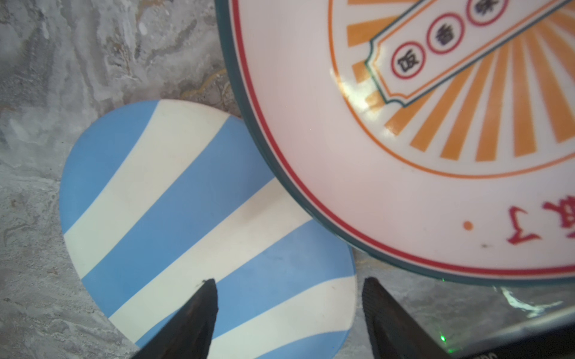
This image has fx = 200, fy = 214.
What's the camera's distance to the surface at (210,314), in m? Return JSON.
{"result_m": 0.09}
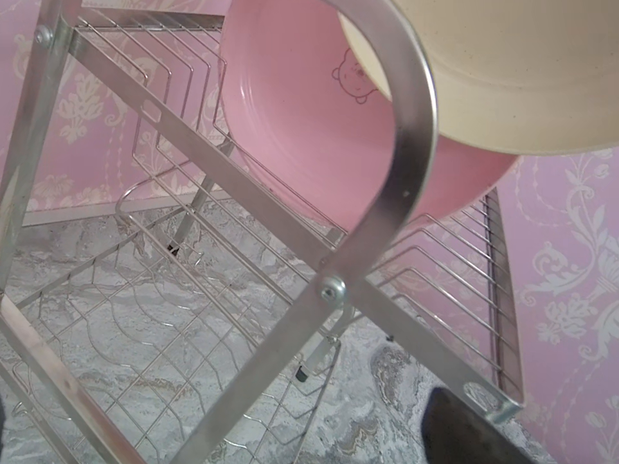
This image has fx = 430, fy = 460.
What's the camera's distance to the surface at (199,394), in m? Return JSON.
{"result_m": 0.48}
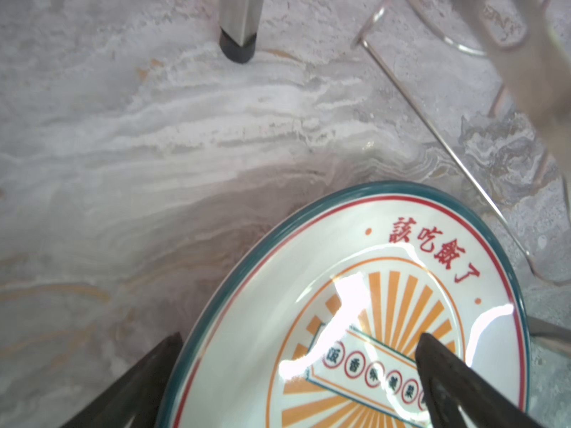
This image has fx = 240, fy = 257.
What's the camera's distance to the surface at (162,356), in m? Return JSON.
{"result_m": 0.08}
